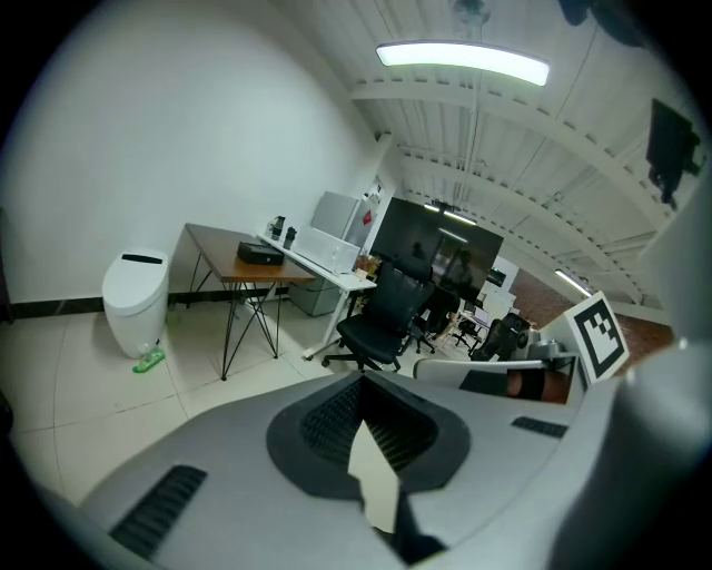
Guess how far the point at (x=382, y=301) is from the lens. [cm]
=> 153.8
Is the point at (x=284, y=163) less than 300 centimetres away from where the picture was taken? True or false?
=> True.
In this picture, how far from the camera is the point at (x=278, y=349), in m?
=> 1.306
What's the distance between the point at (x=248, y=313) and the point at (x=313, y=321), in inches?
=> 28.7
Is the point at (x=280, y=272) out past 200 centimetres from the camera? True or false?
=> False.
